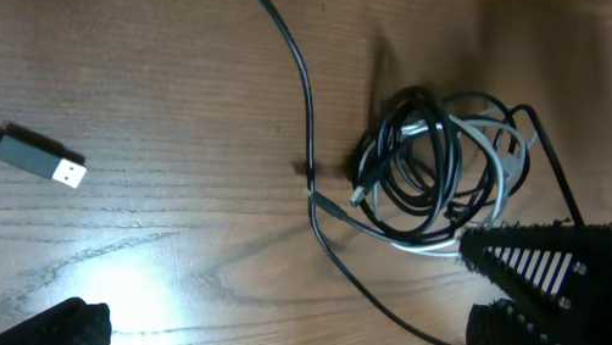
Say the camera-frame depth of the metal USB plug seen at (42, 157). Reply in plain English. Roughly 0.193 metres from the viewpoint.
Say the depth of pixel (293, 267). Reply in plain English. Roughly 0.301 metres from the viewpoint.
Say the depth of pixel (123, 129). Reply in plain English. Roughly 0.215 metres from the viewpoint.
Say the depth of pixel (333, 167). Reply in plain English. Roughly 0.294 metres from the viewpoint.
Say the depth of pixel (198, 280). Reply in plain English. Roughly 0.263 metres from the viewpoint.
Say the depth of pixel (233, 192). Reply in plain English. Roughly 0.258 metres from the viewpoint.
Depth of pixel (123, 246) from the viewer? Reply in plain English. Roughly 0.232 metres from the viewpoint.
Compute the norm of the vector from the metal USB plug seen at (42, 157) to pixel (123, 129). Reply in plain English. About 0.042 metres, straight-line.
